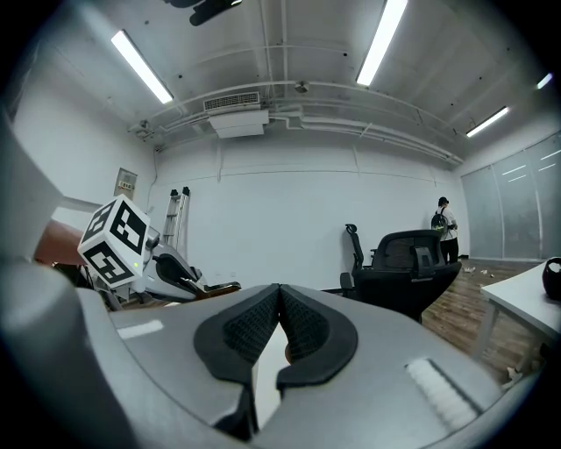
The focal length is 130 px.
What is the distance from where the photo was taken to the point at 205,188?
4.595m

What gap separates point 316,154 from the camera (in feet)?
14.140

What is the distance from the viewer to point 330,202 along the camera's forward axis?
408.1 centimetres

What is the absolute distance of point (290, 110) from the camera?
11.221 ft

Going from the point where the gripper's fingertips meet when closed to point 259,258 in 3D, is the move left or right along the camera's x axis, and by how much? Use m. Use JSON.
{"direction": "left", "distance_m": 0.537}

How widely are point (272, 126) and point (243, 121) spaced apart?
4.532ft

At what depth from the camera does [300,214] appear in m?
4.132

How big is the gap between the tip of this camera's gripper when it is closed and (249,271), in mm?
4389

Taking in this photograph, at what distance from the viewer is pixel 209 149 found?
4769mm

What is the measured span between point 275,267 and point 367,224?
10.866 ft

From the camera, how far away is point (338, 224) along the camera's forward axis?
13.018 ft

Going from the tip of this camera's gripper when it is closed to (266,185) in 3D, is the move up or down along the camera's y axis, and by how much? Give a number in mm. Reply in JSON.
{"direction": "up", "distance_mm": 1285}

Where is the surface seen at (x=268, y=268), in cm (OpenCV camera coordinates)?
(-23.5, 147.0, 405.9)

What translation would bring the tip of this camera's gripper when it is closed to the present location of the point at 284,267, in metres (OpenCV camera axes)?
(0.265, 1.343, 3.903)

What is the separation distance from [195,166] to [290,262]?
5.205 metres

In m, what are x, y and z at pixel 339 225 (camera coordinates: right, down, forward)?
(2.007, 0.114, 3.964)

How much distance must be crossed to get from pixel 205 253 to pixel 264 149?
430.8 cm

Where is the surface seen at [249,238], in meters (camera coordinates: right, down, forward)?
(-0.865, 0.514, 4.231)

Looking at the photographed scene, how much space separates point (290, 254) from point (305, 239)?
0.652 meters

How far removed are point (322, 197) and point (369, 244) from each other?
219.4 centimetres

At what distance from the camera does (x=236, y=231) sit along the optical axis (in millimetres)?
4304

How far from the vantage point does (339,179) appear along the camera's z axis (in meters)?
4.132
